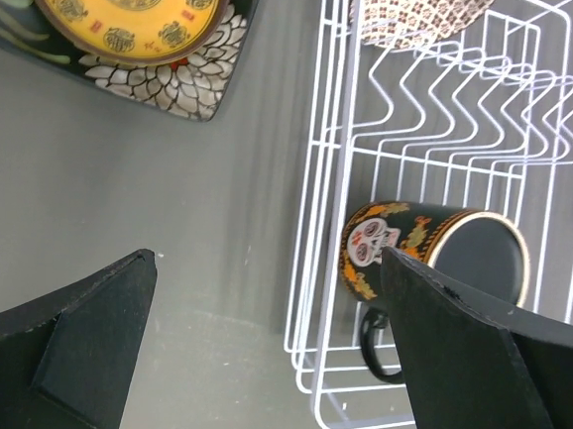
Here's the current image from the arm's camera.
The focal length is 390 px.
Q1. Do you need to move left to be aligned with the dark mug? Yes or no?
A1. no

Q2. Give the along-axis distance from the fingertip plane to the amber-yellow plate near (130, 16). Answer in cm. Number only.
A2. 22.8

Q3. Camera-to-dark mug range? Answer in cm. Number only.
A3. 27.1

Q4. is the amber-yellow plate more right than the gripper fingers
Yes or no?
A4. no

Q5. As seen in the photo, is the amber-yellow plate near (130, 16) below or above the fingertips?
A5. above

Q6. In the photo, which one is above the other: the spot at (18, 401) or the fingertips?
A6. the fingertips

